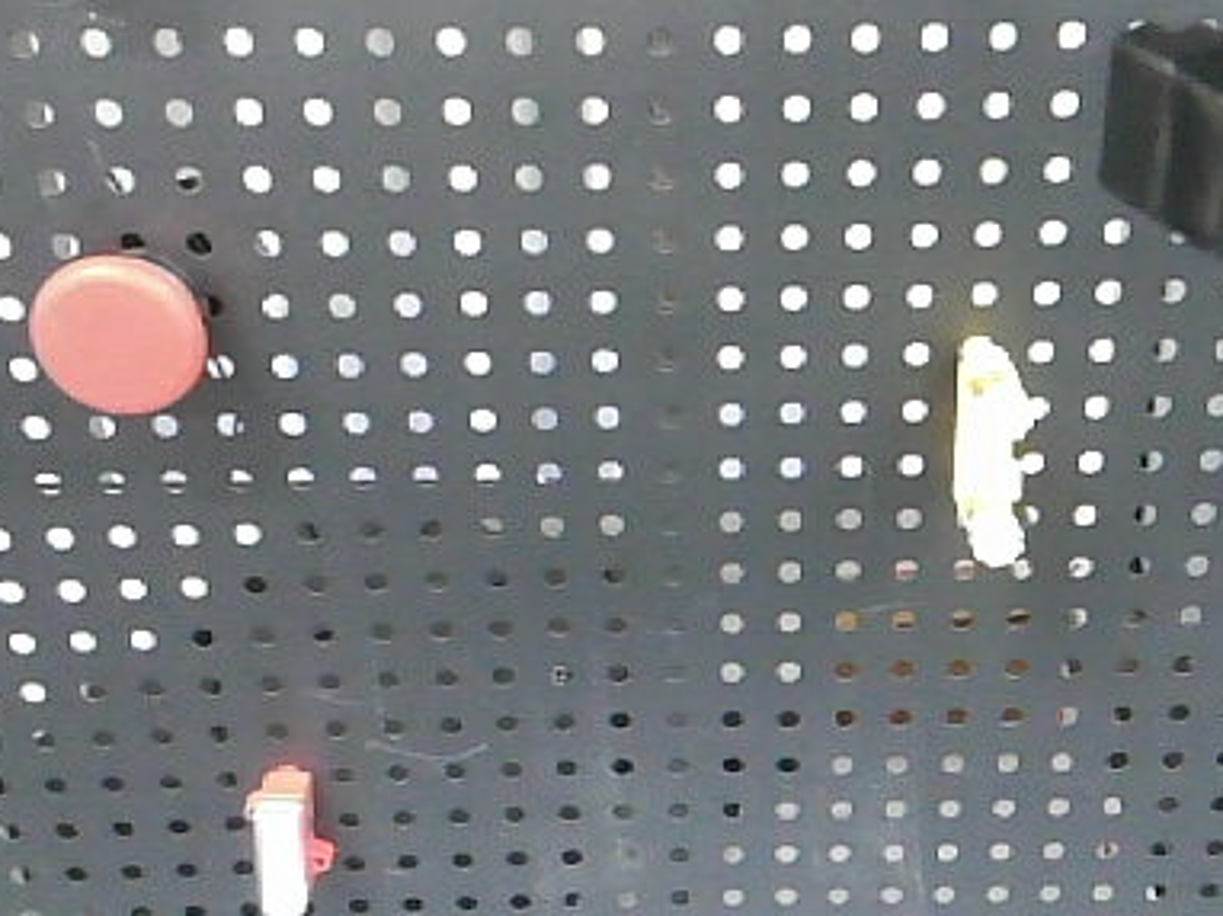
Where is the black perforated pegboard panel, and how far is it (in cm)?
(462, 472), 40.8 cm
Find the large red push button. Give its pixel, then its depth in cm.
(120, 334), 36.4 cm
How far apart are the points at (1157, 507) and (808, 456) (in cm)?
9.4
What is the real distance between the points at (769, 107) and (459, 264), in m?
0.08
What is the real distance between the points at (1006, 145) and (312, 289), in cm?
17.1
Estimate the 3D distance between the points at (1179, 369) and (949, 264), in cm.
6.8
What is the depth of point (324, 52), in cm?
36.1
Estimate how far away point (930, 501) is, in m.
0.42
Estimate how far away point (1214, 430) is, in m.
0.41
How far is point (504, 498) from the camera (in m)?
0.41
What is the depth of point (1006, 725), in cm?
44.6
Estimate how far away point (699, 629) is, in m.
0.43
